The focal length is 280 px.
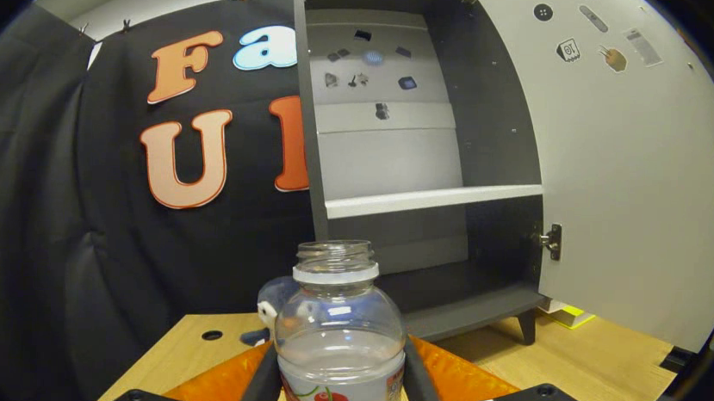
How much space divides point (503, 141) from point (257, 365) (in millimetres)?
546

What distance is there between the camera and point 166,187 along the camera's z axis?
2.258 feet

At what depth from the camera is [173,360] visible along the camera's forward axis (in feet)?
1.330

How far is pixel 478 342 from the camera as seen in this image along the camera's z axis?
0.438m

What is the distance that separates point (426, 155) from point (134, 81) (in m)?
1.046

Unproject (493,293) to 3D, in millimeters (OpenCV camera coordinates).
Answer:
(233, 172, 397)

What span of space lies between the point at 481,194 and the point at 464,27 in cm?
49.2

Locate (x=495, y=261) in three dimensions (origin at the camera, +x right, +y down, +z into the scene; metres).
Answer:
(0.291, 0.137, 0.510)

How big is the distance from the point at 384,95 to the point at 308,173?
43.7 centimetres

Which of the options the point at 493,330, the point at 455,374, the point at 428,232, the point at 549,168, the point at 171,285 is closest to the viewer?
the point at 455,374

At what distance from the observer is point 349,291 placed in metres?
0.113

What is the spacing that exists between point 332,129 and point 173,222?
563 millimetres

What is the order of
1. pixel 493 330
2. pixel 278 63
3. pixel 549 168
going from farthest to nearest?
pixel 278 63 → pixel 493 330 → pixel 549 168

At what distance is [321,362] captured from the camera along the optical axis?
0.094 meters

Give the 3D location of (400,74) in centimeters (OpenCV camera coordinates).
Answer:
(11.8, -37.1, 63.9)

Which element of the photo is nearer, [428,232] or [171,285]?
[428,232]

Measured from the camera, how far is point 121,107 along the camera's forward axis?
65.5cm

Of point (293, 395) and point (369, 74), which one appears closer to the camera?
point (293, 395)

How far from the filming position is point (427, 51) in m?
0.655

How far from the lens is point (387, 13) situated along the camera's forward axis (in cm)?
63.9

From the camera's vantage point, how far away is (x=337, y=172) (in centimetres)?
59.7

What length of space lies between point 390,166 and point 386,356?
54.2 cm

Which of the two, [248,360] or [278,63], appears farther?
[278,63]
